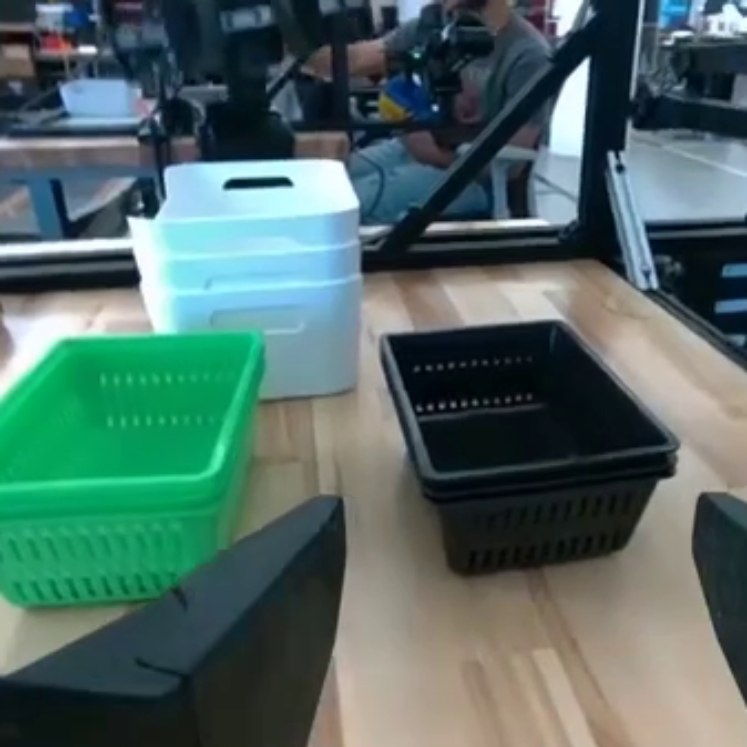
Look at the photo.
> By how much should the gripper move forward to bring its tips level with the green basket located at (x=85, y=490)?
It's 14.7cm.
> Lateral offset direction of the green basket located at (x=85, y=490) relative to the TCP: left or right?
Left, I think.
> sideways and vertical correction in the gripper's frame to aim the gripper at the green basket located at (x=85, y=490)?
Move the gripper 15.5cm left and 6.8cm down.
